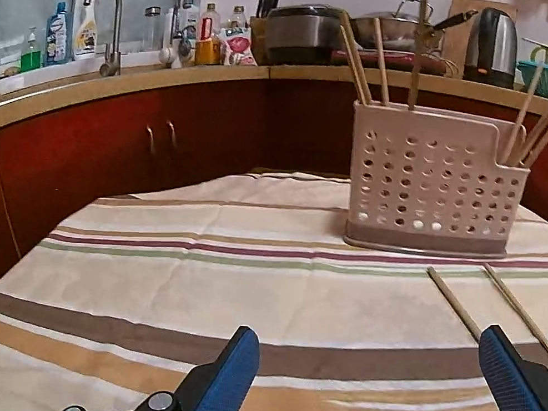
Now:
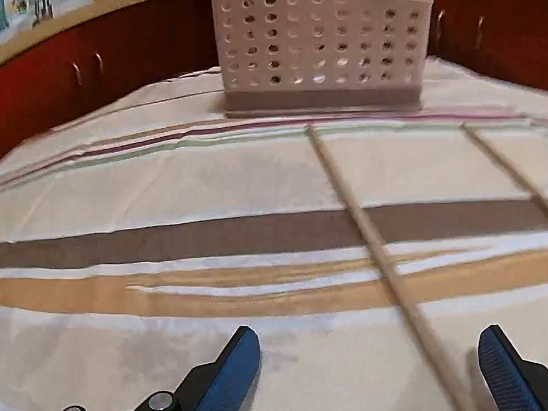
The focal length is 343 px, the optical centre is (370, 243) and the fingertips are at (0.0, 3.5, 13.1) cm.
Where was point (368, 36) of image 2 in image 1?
[480, 197]
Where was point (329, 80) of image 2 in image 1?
[444, 229]
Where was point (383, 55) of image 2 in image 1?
[488, 213]
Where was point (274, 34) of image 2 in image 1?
[407, 183]
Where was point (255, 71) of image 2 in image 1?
[385, 211]
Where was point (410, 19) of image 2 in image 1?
[512, 185]
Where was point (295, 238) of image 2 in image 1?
[456, 368]
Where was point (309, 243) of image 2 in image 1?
[467, 373]
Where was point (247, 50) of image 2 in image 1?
[381, 192]
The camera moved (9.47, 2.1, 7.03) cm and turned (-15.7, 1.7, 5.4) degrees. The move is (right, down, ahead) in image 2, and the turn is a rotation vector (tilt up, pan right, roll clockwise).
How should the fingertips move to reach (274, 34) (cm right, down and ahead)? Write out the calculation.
Same point in image 1: (407, 183)
Lens distortion: too large to triangulate
Depth ≈ 23.4 cm
Right of the camera ≈ -7.8 cm
Down from the camera ≈ -17.0 cm
Offset = (right, down, depth) - fingertips = (-7.8, -17.0, 23.4) - (0.0, 3.5, 13.1) = (-7.8, -20.5, 10.3) cm
Between the fingers? no
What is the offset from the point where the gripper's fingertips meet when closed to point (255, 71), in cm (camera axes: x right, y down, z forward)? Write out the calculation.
Same point in image 1: (385, 211)
Lens distortion: too large to triangulate
Depth ≈ 25.3 cm
Right of the camera ≈ -9.7 cm
Down from the camera ≈ -14.6 cm
Offset = (right, down, depth) - fingertips = (-9.7, -14.6, 25.3) - (0.0, 3.5, 13.1) = (-9.7, -18.1, 12.2) cm
Between the fingers? no
